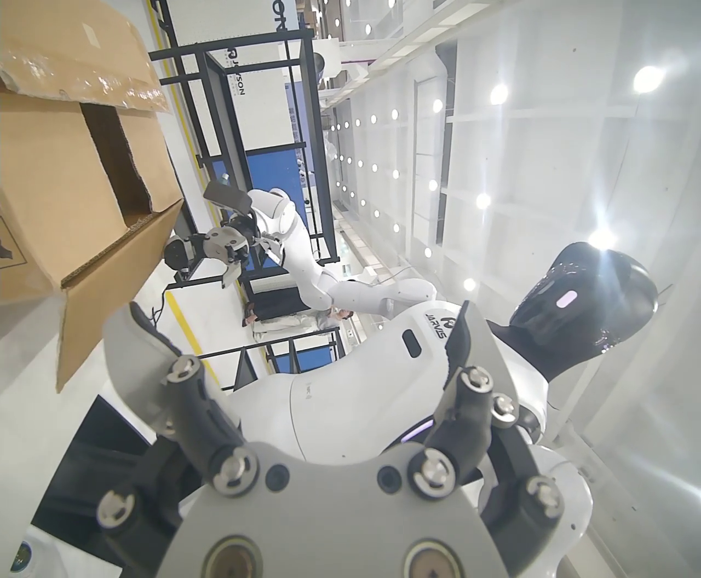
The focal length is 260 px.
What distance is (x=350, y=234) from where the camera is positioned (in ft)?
23.272

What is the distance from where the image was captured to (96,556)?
1.587 ft

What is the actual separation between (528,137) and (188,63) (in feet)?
15.369

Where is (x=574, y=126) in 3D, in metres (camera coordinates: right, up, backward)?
(3.324, 2.315, -3.346)

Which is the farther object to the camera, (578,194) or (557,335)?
(578,194)

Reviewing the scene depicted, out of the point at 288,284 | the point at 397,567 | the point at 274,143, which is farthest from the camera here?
the point at 288,284

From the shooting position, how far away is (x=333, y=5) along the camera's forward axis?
449.8 cm

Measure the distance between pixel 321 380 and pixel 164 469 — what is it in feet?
1.583

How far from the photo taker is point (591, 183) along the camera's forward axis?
3.446 m

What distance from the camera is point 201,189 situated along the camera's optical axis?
110.64 inches

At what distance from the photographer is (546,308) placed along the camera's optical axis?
1.553 feet

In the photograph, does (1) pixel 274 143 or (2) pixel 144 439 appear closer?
(2) pixel 144 439

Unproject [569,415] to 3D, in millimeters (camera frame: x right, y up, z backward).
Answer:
(4316, -2230, -4532)

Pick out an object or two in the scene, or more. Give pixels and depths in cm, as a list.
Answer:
- cardboard box [55, 163]: 17.3 cm

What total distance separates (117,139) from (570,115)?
5155mm

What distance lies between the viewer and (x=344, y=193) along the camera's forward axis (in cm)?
738.6

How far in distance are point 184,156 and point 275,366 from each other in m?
2.914

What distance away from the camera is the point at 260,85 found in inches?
94.58
